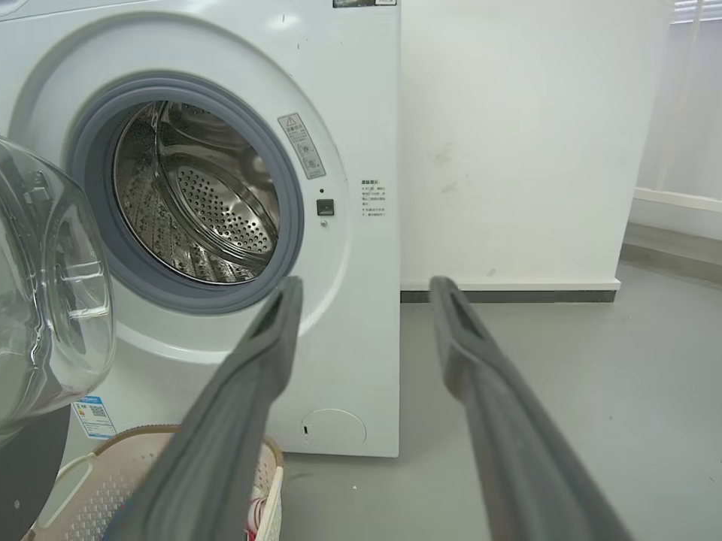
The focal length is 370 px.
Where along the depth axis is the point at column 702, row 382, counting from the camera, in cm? The camera is 81.2 centimeters from the point at column 702, row 382.
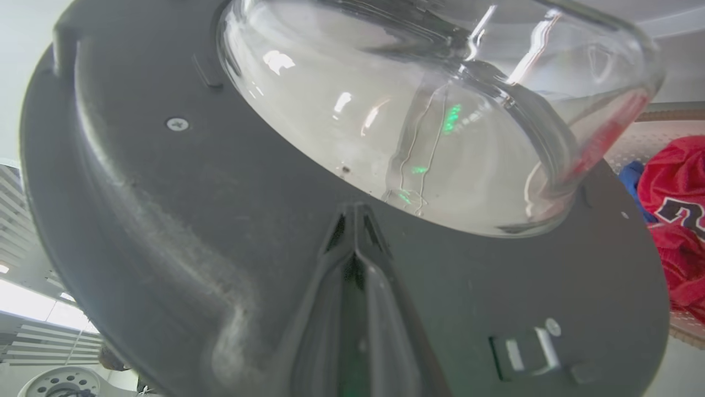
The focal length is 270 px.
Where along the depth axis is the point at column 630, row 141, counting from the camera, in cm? The camera is 40.9 centimeters from the point at column 630, row 141.
